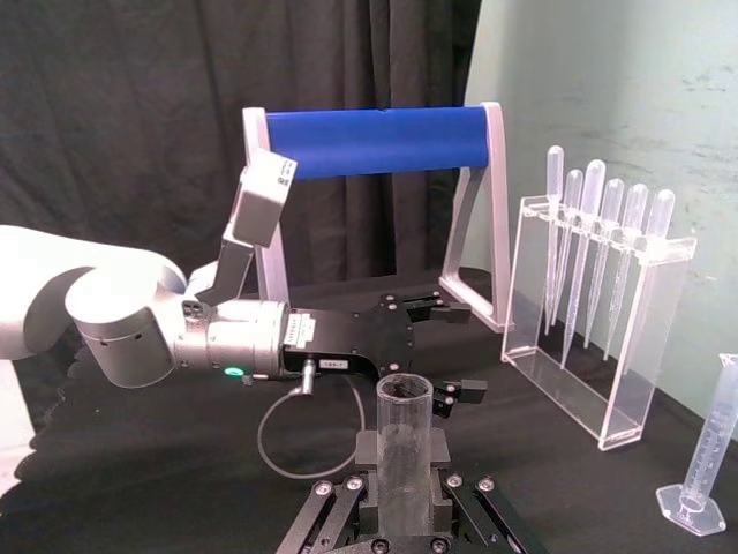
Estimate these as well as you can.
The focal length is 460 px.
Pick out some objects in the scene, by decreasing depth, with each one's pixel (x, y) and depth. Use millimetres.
clear plastic pipette: [555, 157], 420 mm
clear plastic pipette: [574, 179], 406 mm
clear test tube rack: [616, 420], 387 mm
clear plastic pipette: [595, 174], 383 mm
clear plastic pipette: [614, 192], 368 mm
clear plastic pipette: [637, 197], 347 mm
clear plastic pipette: [687, 504], 332 mm
clear plastic pipette: [661, 212], 330 mm

